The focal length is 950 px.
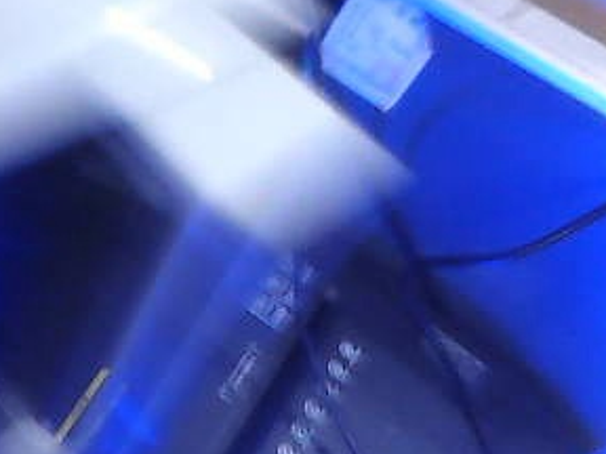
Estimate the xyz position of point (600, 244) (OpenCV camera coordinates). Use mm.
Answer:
(210, 13, 721)

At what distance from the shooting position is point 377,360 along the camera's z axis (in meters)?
0.759

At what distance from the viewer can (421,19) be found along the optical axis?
2.153 ft

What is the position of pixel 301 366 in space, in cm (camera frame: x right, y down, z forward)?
(-0.1, 10.6, 72.7)

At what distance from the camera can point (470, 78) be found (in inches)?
26.49

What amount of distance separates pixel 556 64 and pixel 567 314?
223 millimetres

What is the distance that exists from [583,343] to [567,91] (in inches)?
9.21

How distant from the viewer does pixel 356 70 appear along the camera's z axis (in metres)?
0.703

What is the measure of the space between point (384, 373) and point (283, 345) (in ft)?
0.278

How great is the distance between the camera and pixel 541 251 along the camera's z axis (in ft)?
2.440

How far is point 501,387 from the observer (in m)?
0.797

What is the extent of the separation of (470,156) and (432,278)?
0.132 metres

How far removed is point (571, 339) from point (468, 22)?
0.287m

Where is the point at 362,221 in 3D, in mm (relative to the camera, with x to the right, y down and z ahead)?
(48, -4, 792)

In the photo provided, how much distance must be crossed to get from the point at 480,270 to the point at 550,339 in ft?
0.270

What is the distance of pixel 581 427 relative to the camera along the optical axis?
841 mm

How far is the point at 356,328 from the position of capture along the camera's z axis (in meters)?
0.765

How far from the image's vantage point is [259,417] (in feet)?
2.269
